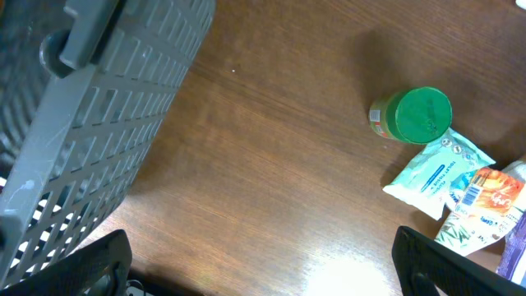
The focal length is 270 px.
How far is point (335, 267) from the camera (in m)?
0.42
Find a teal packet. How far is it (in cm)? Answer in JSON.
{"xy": [449, 157], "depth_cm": 34.6}
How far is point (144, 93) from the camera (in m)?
0.23
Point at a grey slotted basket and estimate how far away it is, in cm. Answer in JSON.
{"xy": [104, 105], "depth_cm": 17.5}
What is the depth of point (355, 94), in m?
0.38
